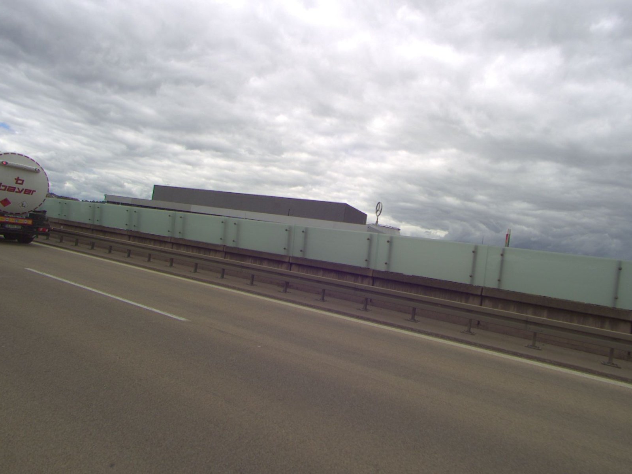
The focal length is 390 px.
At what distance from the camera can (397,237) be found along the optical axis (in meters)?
10.8

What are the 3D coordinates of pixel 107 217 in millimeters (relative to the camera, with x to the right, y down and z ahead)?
(-9719, -874, 18695)

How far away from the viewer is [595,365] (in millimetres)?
7031

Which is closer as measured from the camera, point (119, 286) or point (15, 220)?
point (119, 286)

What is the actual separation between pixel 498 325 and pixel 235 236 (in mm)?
9280

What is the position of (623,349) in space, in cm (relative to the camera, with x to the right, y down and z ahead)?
(560, 197, 680)

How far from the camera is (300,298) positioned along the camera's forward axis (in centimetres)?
1081

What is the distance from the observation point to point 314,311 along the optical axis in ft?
30.6

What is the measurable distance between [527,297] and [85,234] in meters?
19.6

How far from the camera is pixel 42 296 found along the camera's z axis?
7.09m

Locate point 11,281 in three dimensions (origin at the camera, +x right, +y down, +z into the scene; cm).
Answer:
(-613, 87, 814)

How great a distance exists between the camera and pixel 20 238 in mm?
16566

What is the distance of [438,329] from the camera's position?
342 inches

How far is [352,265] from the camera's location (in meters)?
11.6

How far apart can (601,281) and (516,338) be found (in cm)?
214

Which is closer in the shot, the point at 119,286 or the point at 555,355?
the point at 555,355

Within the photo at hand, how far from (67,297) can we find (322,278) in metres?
5.69

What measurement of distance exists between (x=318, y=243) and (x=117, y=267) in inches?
265

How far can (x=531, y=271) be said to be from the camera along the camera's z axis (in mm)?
8926

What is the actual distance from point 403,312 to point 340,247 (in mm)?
2702

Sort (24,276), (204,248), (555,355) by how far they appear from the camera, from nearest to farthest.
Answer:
(555,355)
(24,276)
(204,248)

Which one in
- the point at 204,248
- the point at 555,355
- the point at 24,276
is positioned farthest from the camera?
the point at 204,248

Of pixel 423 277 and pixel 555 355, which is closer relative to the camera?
pixel 555 355
